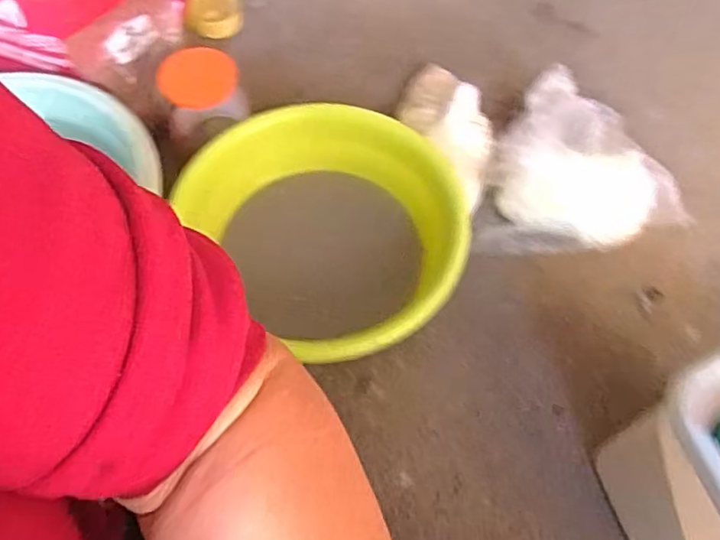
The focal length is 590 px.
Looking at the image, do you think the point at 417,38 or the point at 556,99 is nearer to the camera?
the point at 556,99

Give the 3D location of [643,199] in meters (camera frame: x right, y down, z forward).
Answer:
(0.347, -0.087, 0.724)

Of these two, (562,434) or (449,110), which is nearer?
(562,434)

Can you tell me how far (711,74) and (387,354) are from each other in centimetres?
69.3

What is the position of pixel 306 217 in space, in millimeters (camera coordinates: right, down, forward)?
(-74, -73, 824)

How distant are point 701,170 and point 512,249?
32.1 centimetres

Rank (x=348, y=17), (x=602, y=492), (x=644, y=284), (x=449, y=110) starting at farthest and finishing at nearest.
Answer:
(x=348, y=17)
(x=449, y=110)
(x=644, y=284)
(x=602, y=492)

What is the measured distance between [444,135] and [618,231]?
27.4cm

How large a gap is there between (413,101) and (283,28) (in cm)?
33.6

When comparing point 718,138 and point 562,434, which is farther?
point 718,138

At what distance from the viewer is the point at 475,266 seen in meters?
0.772

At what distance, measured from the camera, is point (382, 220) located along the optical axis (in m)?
0.806

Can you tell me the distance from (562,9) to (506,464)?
2.578 ft

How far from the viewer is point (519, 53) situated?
0.991 m

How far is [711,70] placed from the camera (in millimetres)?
929

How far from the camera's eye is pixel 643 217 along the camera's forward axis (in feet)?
2.398

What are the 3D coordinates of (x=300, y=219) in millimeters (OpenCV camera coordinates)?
(-83, -71, 825)

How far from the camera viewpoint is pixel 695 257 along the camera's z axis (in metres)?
0.784

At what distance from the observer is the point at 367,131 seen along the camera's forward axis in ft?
2.482

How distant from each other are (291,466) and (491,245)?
605 millimetres

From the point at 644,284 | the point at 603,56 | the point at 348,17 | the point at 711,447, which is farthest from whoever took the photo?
the point at 348,17

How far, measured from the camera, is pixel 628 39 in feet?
3.168

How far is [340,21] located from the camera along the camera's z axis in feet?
3.489
